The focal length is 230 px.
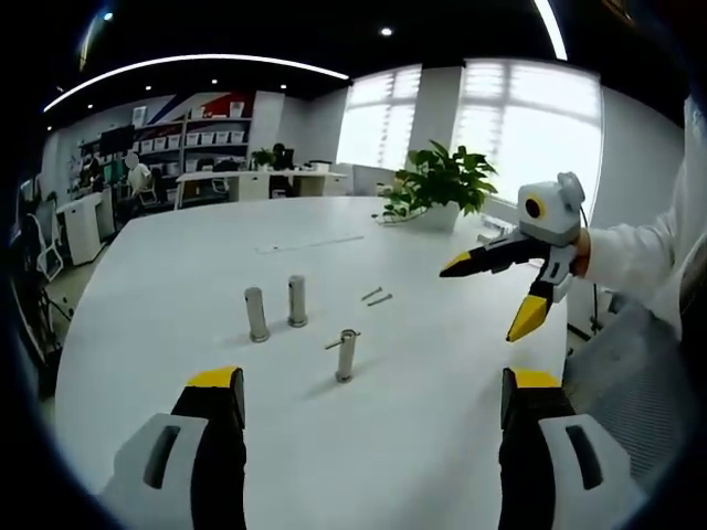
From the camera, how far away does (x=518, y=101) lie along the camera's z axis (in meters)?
1.646

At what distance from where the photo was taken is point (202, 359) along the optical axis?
19.8cm

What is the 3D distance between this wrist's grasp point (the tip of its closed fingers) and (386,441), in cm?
10.5

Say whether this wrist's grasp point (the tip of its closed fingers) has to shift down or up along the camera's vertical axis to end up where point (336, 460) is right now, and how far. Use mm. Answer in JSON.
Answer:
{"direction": "down", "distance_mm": 97}

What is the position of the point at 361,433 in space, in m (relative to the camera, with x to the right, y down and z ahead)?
(-0.006, 0.145, 0.169)

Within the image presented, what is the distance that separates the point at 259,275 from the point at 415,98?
135.82 inches

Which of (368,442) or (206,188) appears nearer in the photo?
(368,442)

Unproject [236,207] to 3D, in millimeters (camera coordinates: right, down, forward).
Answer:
(-530, -248, 809)

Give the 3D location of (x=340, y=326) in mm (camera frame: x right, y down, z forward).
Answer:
(-37, 76, 302)

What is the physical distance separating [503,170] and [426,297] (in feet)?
7.808

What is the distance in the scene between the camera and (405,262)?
1.759 feet

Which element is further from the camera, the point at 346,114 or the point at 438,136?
the point at 346,114

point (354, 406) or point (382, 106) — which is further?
point (382, 106)

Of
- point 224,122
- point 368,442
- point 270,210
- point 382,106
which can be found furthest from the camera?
point 224,122

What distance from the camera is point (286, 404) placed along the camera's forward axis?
0.597 feet

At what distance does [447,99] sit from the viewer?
222.7 centimetres

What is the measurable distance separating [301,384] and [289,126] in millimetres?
5873

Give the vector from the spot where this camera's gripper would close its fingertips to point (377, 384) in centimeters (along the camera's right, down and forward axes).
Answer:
(0.5, 6.4, 10.9)

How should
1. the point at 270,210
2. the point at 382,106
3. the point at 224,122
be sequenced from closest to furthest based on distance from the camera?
the point at 270,210
the point at 382,106
the point at 224,122

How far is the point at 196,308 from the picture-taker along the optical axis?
26.6 cm

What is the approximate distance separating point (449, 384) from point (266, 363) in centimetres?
20.4

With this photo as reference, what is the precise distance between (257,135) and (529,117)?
5.117 metres

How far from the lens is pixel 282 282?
1.230 feet

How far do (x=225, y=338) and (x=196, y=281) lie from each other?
0.166 metres

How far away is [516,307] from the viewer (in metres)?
0.414

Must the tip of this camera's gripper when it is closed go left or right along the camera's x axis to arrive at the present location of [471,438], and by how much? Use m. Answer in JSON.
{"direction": "right", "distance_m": 0.096}

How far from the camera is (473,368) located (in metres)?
0.258
